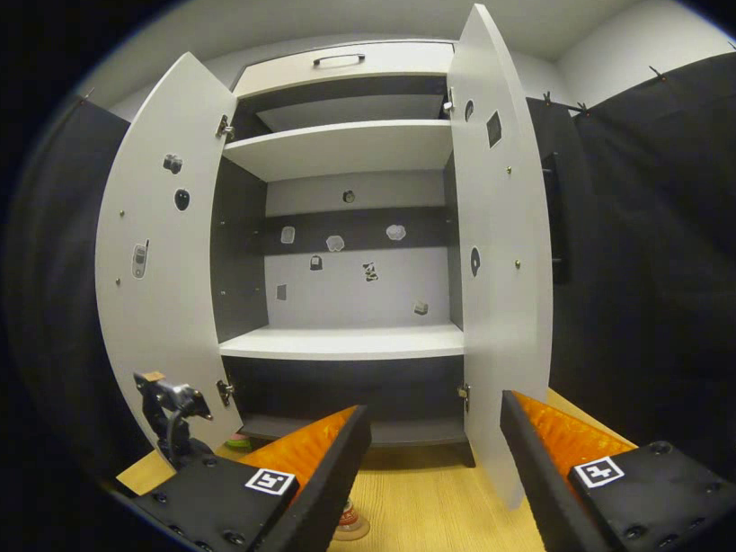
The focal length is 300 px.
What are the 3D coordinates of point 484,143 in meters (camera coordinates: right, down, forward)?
(0.146, -0.204, 0.322)

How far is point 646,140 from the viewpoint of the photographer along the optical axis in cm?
59.4

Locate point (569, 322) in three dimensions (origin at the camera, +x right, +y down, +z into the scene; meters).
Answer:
(0.817, 0.219, 0.952)

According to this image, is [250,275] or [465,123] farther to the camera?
[250,275]

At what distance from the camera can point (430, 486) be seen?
48.8 centimetres

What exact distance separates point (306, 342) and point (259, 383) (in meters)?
0.267

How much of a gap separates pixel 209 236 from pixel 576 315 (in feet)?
4.233

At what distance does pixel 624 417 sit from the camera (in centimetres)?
71.4

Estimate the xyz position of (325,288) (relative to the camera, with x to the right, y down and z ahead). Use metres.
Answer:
(-0.126, 0.040, 0.844)

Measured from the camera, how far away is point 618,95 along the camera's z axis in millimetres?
648

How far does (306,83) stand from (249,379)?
2.709 ft

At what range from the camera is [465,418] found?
0.511 metres

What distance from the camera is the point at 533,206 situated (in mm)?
214

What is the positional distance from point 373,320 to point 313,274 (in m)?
0.235

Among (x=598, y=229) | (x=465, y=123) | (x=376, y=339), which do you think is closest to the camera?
(x=465, y=123)

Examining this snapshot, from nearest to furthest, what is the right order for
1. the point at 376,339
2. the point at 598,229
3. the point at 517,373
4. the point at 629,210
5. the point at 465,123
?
the point at 517,373
the point at 465,123
the point at 376,339
the point at 629,210
the point at 598,229

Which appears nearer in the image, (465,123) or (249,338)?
(465,123)

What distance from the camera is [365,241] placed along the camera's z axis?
83.8cm

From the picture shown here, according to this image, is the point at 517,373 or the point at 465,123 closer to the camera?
the point at 517,373

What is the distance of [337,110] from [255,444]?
103.6 cm

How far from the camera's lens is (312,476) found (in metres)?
0.078

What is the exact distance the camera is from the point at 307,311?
845 mm

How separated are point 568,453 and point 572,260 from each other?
116.5 cm
